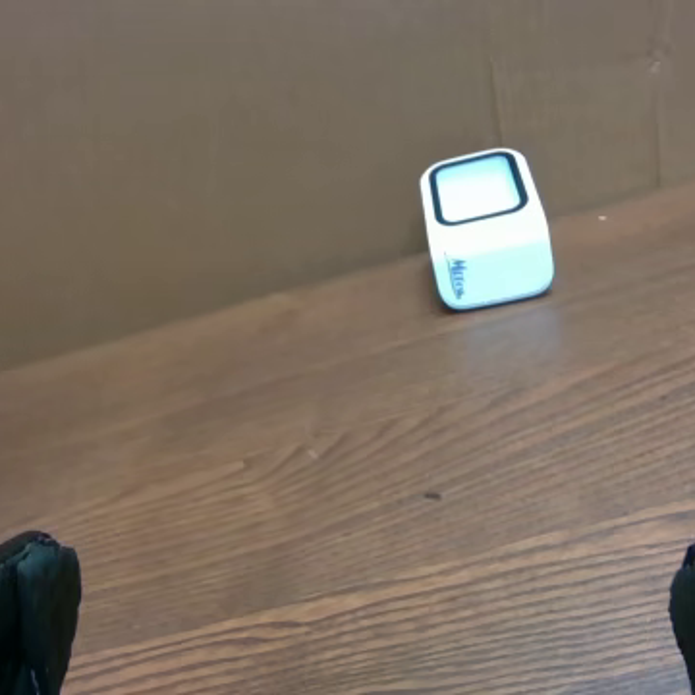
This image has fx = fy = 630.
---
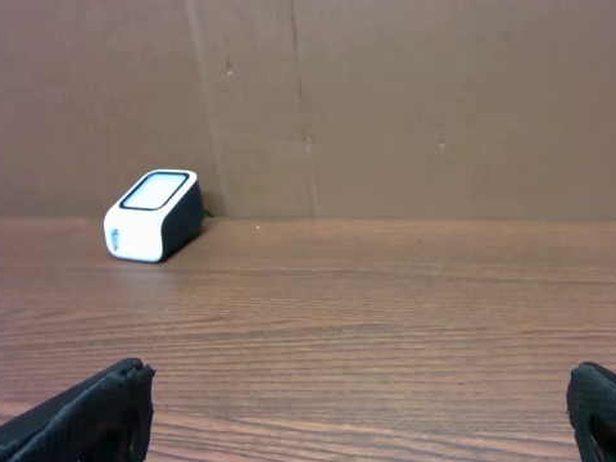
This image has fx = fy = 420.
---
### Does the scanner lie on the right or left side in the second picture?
left

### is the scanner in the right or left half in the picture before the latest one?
right

